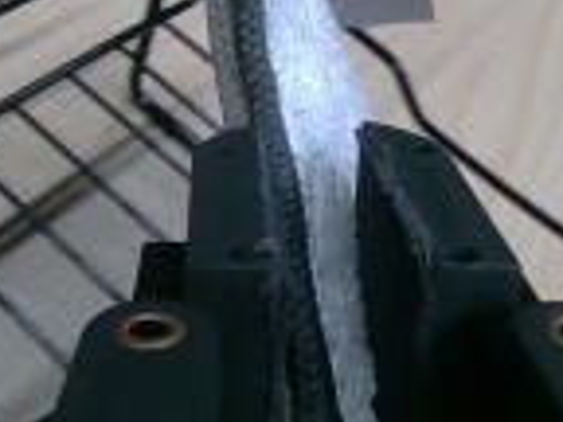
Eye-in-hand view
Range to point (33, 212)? 21.8 centimetres.
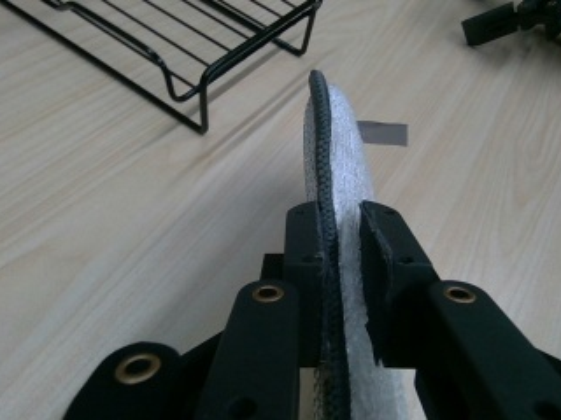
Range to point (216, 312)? 17.1 centimetres.
